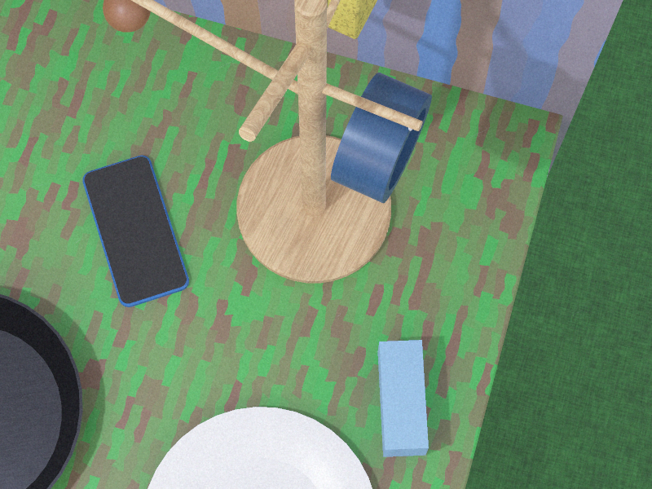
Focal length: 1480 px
As the crow flies, the phone seen at (135, 231) to the block seen at (403, 398) is 0.32 m.
Between the spot at pixel (26, 392) and the spot at pixel (483, 433), the one lying at greater depth is the spot at pixel (483, 433).
Looking through the camera, the phone seen at (135, 231) is about 1.50 m away.
distance from the spot at pixel (4, 299) to the spot at pixel (473, 200) is roughly 0.48 m
The spot at pixel (279, 411) has a depth from the camera of 1.44 m.
The photo places the block seen at (403, 398) at a depth of 1.42 m.
The camera is separated from the spot at pixel (337, 49) by 1.56 m.
